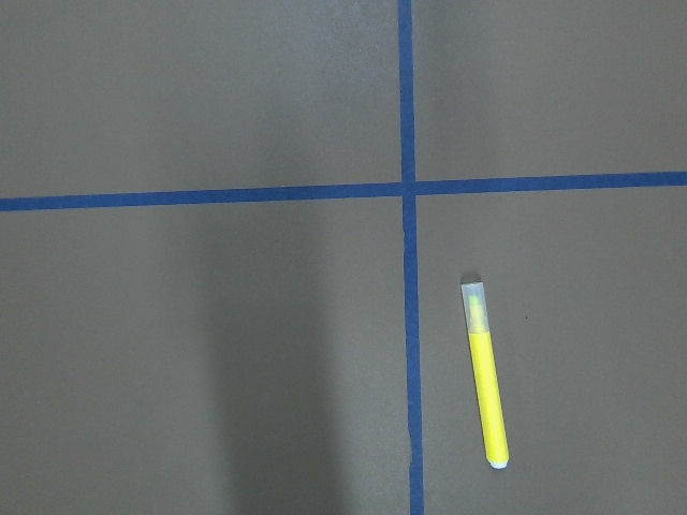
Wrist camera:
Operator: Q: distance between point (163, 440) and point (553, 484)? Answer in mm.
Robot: About 296 millimeters
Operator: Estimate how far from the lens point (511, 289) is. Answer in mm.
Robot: About 364 millimeters
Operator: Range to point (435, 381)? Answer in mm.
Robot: About 368 millimeters
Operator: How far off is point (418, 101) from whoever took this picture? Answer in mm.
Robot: About 366 millimeters
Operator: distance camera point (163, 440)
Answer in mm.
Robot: About 382 millimeters
